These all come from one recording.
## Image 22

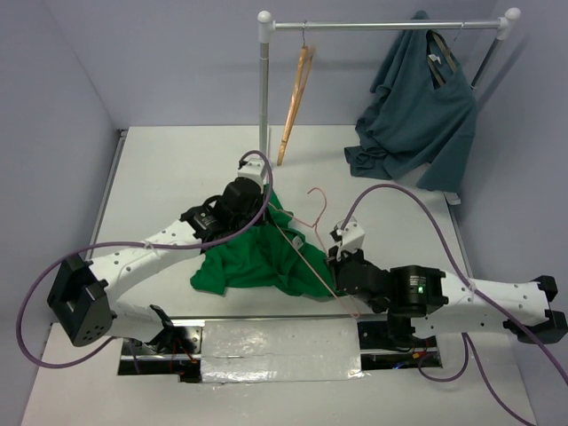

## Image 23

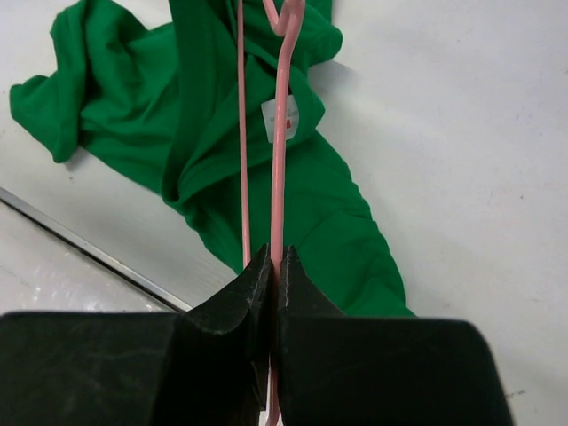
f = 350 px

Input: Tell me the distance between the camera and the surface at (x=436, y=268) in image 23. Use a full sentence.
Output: The z-distance from the camera to the surface at (x=436, y=268) in image 23 is 12.9 in.
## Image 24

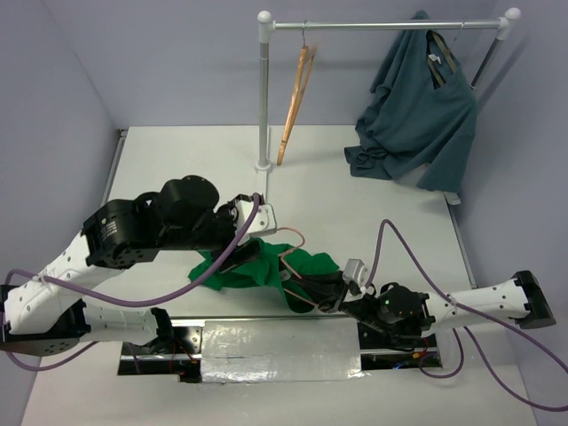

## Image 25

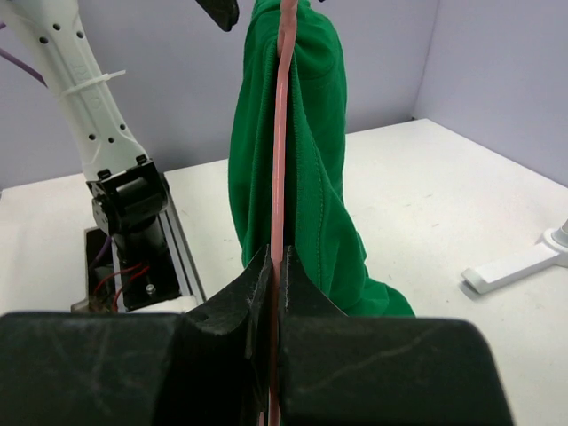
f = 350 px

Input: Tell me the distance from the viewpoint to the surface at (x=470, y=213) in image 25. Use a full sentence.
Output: The distance between the lens and the surface at (x=470, y=213) in image 25 is 23.5 in.
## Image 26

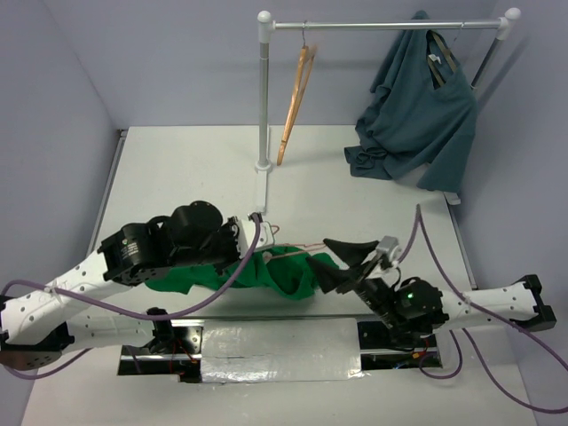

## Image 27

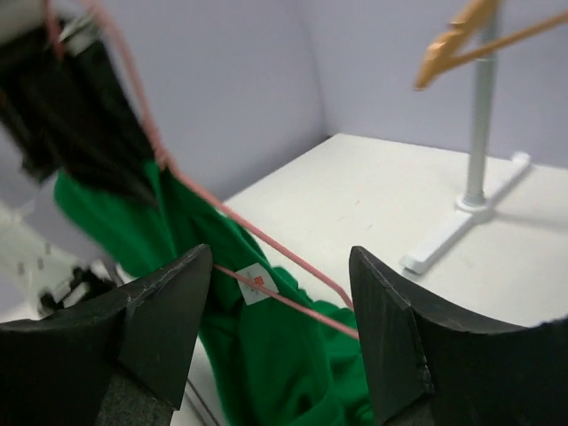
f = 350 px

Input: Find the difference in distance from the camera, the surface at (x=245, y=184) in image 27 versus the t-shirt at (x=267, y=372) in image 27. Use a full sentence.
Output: How much farther the surface at (x=245, y=184) in image 27 is than the t-shirt at (x=267, y=372) in image 27 from the camera: 25.7 in.
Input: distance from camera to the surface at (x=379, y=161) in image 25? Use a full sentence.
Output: The distance between the lens and the surface at (x=379, y=161) in image 25 is 29.3 in.
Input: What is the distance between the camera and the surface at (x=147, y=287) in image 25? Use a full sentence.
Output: The range from the camera to the surface at (x=147, y=287) in image 25 is 17.8 in.
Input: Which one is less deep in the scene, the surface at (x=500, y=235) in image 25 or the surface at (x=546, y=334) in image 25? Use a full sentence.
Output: Looking at the surface at (x=500, y=235) in image 25 and the surface at (x=546, y=334) in image 25, what sits nearer the lens is the surface at (x=546, y=334) in image 25.
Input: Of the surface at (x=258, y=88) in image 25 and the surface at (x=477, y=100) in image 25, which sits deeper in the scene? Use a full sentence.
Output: Depth comparison of the surface at (x=258, y=88) in image 25 and the surface at (x=477, y=100) in image 25: the farther is the surface at (x=477, y=100) in image 25.
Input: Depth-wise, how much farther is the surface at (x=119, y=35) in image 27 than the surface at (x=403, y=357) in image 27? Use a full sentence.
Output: The difference in camera distance, the surface at (x=119, y=35) in image 27 minus the surface at (x=403, y=357) in image 27, is 22.4 in.
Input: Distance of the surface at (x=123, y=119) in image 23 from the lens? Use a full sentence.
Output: The surface at (x=123, y=119) in image 23 sits 12.9 in from the camera.
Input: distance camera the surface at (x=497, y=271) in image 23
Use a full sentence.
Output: Measured from the camera, the surface at (x=497, y=271) in image 23 is 12.7 in away.
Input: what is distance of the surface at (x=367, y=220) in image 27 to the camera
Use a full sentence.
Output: The surface at (x=367, y=220) in image 27 has a depth from the camera of 25.3 in.
